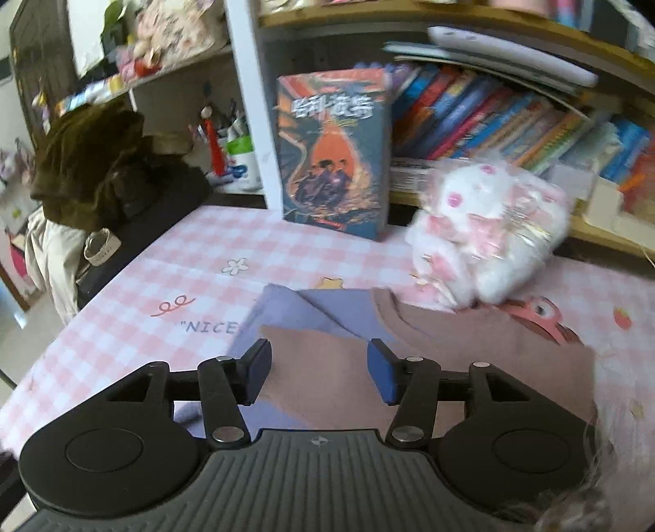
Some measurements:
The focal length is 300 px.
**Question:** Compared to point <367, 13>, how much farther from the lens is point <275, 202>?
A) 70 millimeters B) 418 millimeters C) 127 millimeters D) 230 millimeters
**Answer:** D

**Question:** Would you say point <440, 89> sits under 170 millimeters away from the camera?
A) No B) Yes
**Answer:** A

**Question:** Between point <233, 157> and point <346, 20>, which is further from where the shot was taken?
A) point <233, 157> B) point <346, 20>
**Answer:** A

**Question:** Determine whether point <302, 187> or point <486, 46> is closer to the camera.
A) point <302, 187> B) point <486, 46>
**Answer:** B

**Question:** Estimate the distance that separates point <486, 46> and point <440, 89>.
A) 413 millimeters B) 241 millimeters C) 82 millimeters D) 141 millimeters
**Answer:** D

